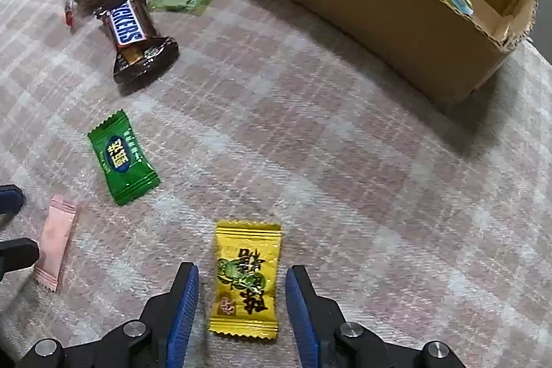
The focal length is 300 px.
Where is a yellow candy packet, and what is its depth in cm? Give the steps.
Location: (246, 248)
Opposite edges: (216, 277), (275, 281)
Span in the image = √((275 − 216)² + (281 − 277)²) = 59 px
Actual span ≈ 2.5 cm
Depth = focal length × actual span ÷ span in the image = 300 × 2.5 ÷ 59 = 12.7 cm
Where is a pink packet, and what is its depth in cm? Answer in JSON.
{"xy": [57, 228], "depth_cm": 13.9}
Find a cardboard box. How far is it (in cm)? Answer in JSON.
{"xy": [446, 52], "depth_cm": 10.4}
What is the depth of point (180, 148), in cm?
14.4
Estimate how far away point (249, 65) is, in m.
0.155
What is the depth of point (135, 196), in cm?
13.9
